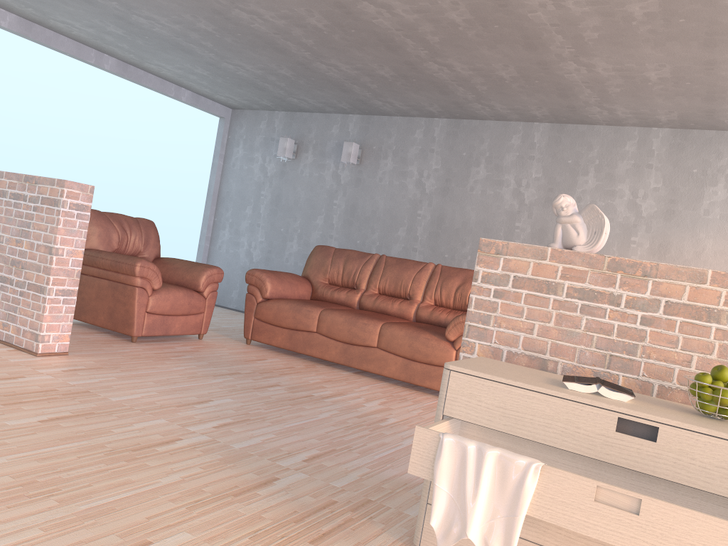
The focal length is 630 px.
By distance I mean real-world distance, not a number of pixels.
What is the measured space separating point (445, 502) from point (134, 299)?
3.42m

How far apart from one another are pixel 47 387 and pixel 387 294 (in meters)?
3.05

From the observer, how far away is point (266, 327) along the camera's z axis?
5.30 m

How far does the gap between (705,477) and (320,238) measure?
578 cm

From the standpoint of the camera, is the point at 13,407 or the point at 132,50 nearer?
the point at 13,407

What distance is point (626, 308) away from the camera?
219cm

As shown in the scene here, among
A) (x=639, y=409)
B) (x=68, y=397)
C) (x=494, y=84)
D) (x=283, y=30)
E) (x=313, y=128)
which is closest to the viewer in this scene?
(x=639, y=409)

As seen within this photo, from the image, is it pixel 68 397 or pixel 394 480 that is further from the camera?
pixel 68 397

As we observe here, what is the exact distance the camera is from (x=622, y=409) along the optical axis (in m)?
1.75

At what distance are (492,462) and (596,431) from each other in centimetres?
33

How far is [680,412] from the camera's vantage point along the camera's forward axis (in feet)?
6.04

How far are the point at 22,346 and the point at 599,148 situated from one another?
4917mm

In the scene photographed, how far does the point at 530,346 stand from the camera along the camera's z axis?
2338 mm

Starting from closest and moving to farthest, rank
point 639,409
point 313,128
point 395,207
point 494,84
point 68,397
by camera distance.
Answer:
point 639,409
point 68,397
point 494,84
point 395,207
point 313,128

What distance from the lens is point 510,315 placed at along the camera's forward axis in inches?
93.8

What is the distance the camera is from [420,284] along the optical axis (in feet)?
17.8

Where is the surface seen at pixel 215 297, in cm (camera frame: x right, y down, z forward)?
(-125, 21, 530)

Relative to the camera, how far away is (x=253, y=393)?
373 centimetres

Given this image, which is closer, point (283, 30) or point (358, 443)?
point (358, 443)

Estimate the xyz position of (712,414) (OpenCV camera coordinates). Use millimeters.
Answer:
(1033, 421, 1871)

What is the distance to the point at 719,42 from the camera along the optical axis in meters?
3.62

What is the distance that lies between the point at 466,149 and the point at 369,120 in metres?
1.21

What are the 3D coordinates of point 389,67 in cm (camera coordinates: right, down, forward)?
(21, -168, 514)
